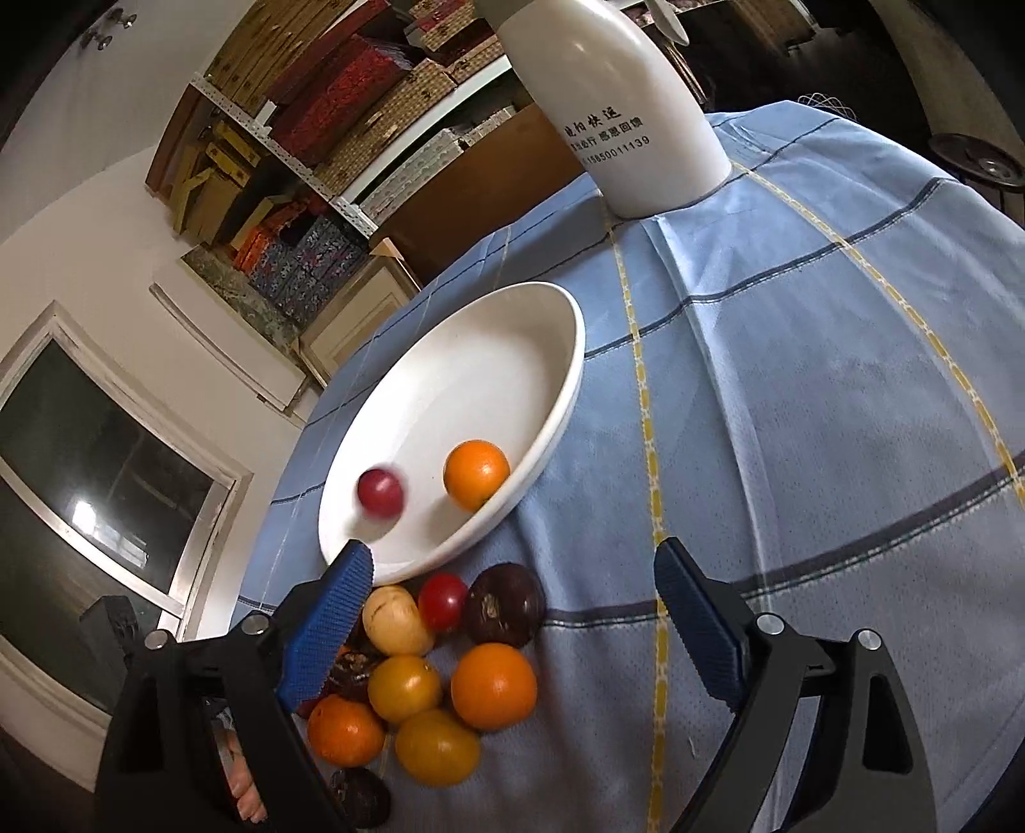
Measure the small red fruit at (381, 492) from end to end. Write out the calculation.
True span ≈ 3.8 cm
Edges: (381, 467), (381, 521)
Apparent span = 521 − 467 = 54 px
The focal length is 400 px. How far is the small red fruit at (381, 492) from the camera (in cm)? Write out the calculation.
Distance from the camera = focal length × true span / apparent span = 400 × 3.8 / 54 = 28.1 cm
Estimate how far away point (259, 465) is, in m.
1.259
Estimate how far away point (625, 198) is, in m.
0.312
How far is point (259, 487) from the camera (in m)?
1.226
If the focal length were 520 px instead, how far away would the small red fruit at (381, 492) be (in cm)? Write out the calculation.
Distance from the camera = focal length × true span / apparent span = 520 × 3.8 / 54 = 36.6 cm
